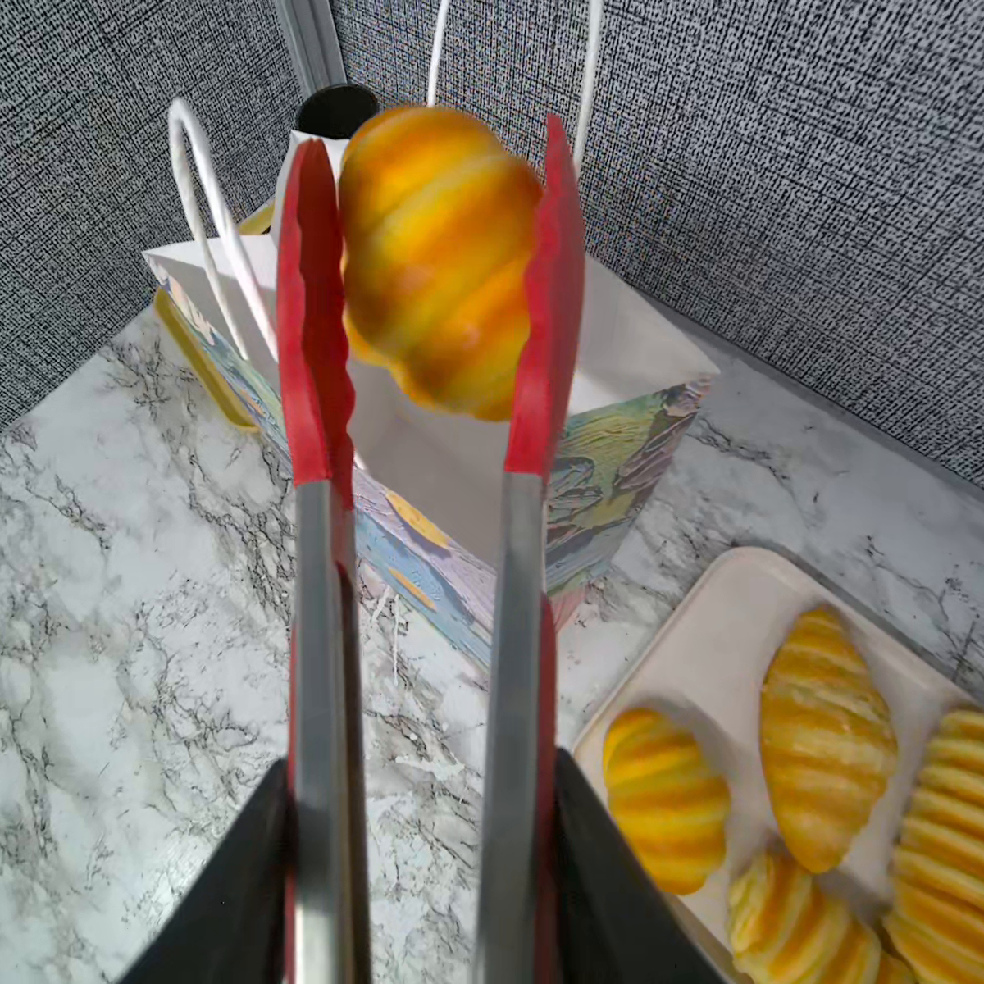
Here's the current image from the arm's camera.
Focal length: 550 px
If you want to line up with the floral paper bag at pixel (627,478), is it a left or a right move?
My answer: right.
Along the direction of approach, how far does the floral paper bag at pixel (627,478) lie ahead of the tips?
Around 14.4 centimetres to go.
